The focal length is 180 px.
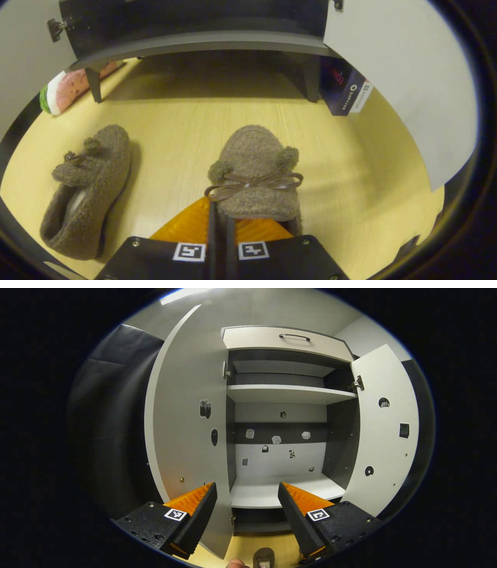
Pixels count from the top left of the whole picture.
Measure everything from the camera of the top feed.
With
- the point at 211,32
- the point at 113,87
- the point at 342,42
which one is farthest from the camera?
the point at 113,87

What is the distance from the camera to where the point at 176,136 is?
23.9 cm

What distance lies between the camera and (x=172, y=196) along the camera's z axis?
18.3 cm

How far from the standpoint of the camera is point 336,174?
213mm

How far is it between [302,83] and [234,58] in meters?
0.196

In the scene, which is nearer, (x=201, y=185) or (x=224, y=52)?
(x=201, y=185)

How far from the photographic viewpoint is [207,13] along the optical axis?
35.0 cm

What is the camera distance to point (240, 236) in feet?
0.291

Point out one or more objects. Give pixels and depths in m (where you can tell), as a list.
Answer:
- bow-topped shoe [256,165]
- shoe cabinet [196,42]: 0.191 m
- dark blue box [348,88]: 0.234 m

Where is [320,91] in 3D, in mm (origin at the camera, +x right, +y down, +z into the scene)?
(148, -106, 318)

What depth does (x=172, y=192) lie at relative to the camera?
18.7 centimetres

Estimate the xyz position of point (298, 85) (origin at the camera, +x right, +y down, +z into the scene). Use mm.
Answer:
(107, -124, 336)

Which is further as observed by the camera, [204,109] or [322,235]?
[204,109]

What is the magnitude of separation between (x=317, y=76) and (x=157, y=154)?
28.8 centimetres

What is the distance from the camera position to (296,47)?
20.0cm

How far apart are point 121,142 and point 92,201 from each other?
9.6 centimetres

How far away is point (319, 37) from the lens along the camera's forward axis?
9.13 inches

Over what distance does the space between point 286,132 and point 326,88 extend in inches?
5.35
